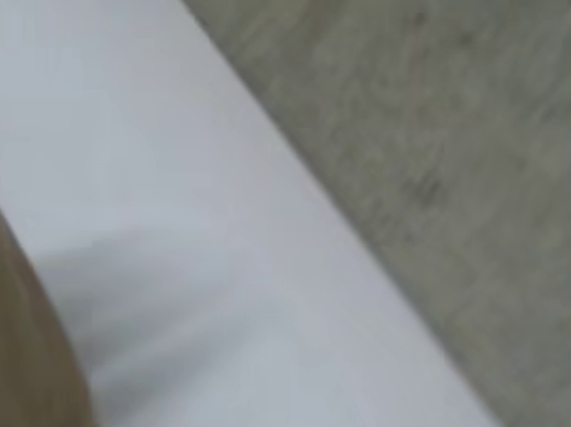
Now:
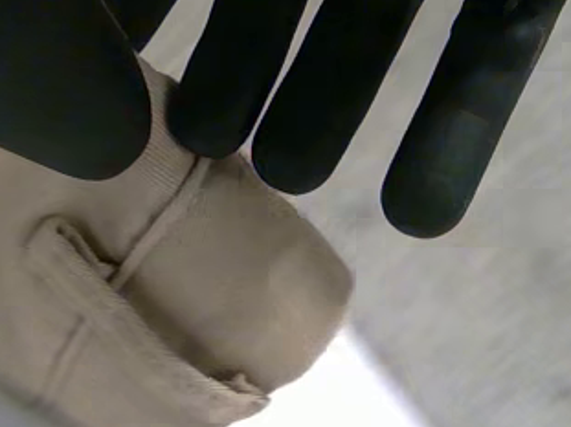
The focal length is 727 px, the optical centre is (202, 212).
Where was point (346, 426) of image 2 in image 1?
[394, 405]
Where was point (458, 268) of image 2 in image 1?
[525, 249]
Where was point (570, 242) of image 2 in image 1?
out of view
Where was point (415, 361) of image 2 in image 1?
[478, 339]
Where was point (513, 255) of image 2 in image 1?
out of view
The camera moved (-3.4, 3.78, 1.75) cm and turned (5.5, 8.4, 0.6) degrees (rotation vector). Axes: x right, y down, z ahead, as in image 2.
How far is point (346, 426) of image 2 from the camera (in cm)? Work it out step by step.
In image 1: (394, 405)
Lens distortion: small
With the camera's turn undone = (394, 405) rotated by (-5.5, -8.4, -0.6) degrees = (290, 474)
Parallax in x = 290 − 346 = -56 px
Pixels from centre = 290 − 202 = 88 px
Depth = (focal length × move right − pixels from centre × move ahead) ÷ parallax = (727 × (-3.4) − 88 × 1.75) ÷ (-56) = (-2471.8 − 154) ÷ (-56) = -2625.8 ÷ (-56) = 46.9 cm
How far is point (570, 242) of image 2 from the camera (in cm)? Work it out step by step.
In image 1: out of view, so can't triangulate
Depth ≈ 53.5 cm
